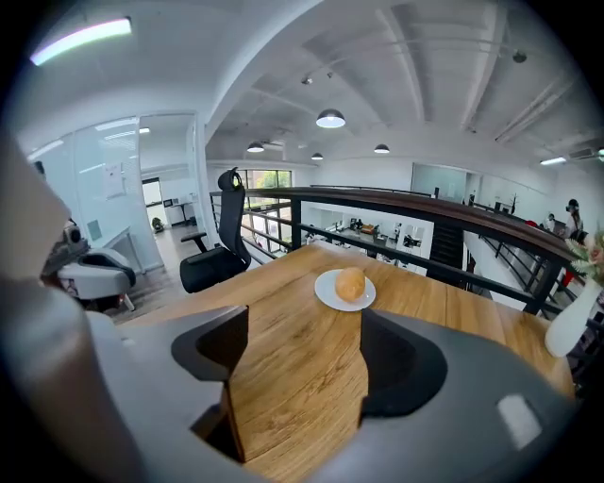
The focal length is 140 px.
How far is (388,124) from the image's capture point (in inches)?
154.25

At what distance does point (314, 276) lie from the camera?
409mm

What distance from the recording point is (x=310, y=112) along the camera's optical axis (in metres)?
3.645

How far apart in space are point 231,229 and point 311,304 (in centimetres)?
95.7

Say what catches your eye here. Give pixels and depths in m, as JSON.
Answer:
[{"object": "food", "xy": [351, 282], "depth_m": 0.304}]

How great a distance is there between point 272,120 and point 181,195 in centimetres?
405.5

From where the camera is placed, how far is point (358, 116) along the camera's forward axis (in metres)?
3.774

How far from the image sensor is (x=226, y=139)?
4231mm

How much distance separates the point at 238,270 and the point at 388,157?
6426 mm

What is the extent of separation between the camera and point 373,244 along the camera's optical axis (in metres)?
0.591

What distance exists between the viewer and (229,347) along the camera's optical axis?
0.189 ft

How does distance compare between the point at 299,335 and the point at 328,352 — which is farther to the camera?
the point at 299,335

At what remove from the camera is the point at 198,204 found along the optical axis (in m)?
2.185

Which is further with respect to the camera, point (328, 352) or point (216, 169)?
point (216, 169)

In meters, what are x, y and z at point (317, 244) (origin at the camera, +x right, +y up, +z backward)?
(0.059, -0.025, -0.615)

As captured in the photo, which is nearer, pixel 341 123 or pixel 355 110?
pixel 341 123

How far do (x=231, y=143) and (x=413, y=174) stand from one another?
7035mm

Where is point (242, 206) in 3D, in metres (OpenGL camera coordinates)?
(-0.429, 0.229, -0.926)
